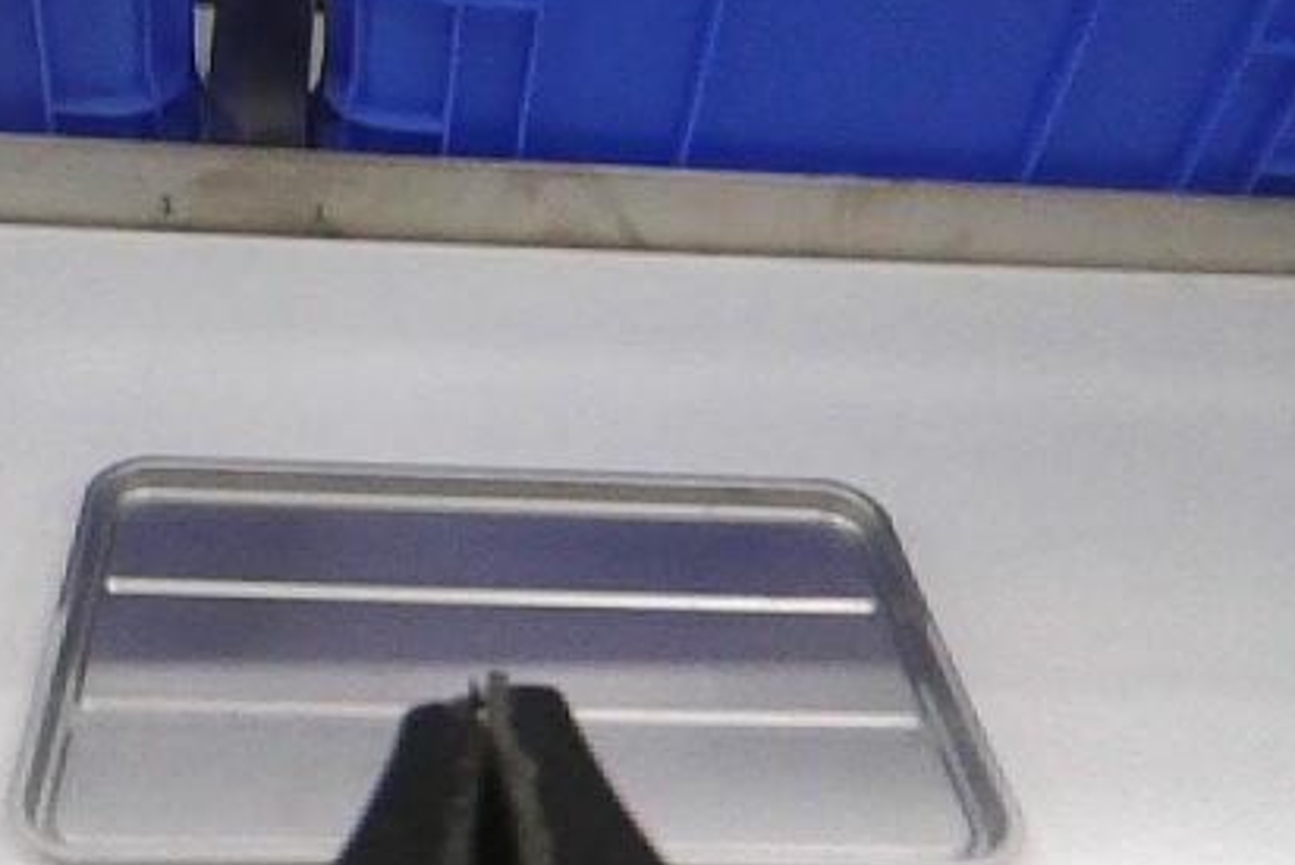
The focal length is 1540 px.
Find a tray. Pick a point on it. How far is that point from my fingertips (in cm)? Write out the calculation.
Where the fingertips would meet: pixel (498, 813), depth ~ 11.7 cm
Tray: pixel (737, 636), depth ~ 42.4 cm
Ahead = object depth - fingertip depth = 42.4 - 11.7 = 30.7 cm
Right of the fingertips ~ 7.3 cm
Down from the fingertips ~ 3.6 cm
Total distance = sqrt(ahead**2 + right**2 + down**2) = sqrt(30.7**2 + 7.3**2 + 3.6**2) = 31.8 cm
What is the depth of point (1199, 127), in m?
0.590
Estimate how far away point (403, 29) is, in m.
0.553
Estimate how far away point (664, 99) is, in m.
0.576
